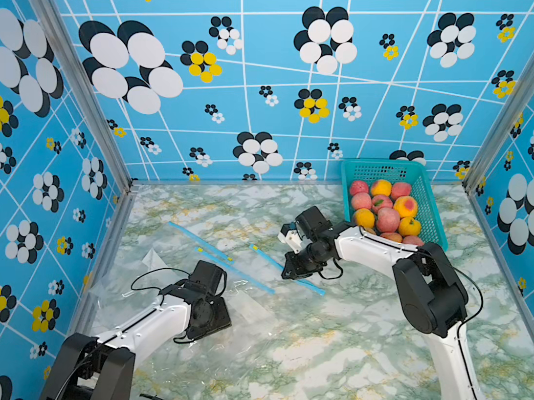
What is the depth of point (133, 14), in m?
0.853
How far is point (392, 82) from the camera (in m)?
0.994
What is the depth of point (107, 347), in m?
0.465
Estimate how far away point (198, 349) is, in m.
0.857
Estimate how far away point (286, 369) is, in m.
0.847
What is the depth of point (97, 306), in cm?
93.5
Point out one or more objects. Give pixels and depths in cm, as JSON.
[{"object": "pink red peach", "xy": [388, 219], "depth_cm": 104.8}, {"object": "pink peach in basket", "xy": [359, 200], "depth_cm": 110.6}, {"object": "yellow peach in basket", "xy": [382, 187], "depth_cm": 114.2}, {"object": "orange red peach in basket", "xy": [406, 206], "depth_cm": 108.1}, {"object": "teal plastic basket", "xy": [430, 215], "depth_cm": 102.2}]
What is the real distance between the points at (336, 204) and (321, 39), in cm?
48.4
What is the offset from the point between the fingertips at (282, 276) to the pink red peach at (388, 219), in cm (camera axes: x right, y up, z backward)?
30.9, 15.6, -6.2
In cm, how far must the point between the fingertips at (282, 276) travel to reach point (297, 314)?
11.2
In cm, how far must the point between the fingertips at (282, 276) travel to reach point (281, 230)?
12.8
